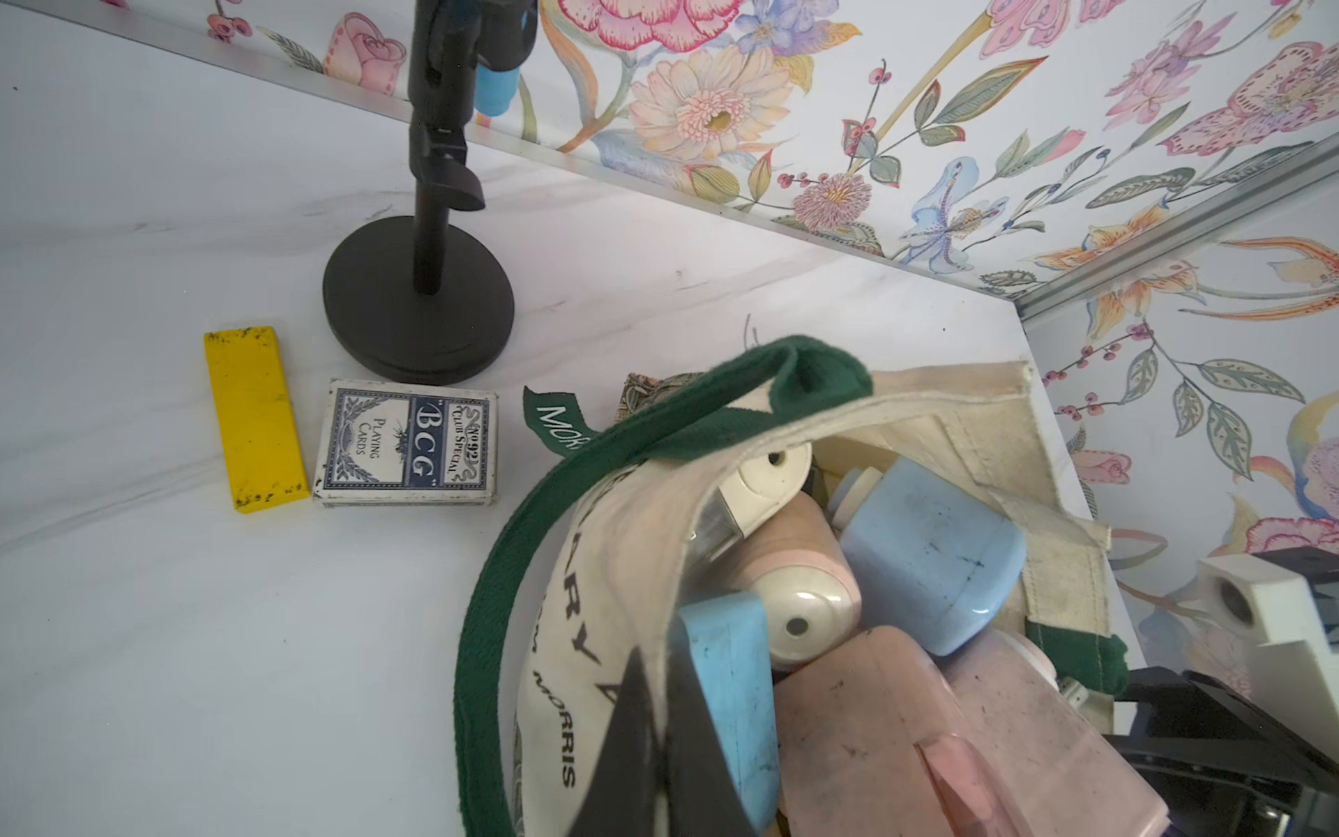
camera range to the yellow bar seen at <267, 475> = 238 mm
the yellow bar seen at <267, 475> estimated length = 92 mm
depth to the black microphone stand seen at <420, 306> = 292 mm
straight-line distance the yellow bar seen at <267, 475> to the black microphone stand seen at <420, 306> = 117 mm
